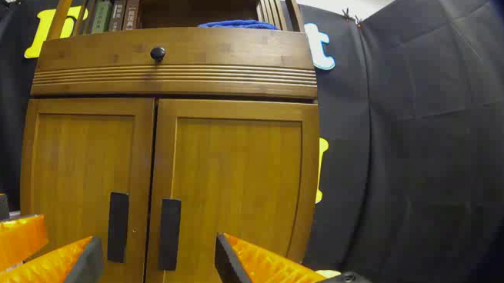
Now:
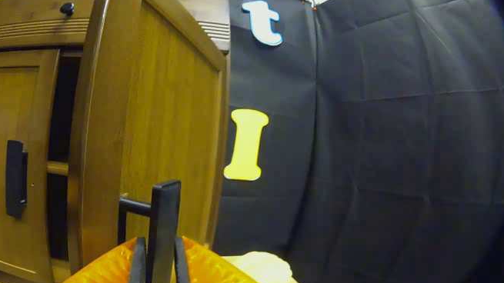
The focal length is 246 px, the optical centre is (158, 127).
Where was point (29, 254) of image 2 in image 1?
out of view
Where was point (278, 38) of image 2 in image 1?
[331, 62]
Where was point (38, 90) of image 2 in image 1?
[135, 140]
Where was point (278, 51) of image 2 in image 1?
[332, 74]
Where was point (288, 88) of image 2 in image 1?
[344, 111]
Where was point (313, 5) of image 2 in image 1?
[357, 22]
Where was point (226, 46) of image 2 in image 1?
[314, 92]
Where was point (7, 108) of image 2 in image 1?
[102, 157]
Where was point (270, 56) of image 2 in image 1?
[325, 80]
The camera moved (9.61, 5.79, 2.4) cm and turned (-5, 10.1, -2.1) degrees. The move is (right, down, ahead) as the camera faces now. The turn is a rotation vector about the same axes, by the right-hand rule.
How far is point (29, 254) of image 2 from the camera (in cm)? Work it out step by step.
Same point in image 1: out of view, so can't triangulate
Depth ≈ 36.7 cm
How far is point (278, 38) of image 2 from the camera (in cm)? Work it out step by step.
Same point in image 1: (331, 62)
Lens distortion: too large to triangulate
Depth ≈ 98.8 cm
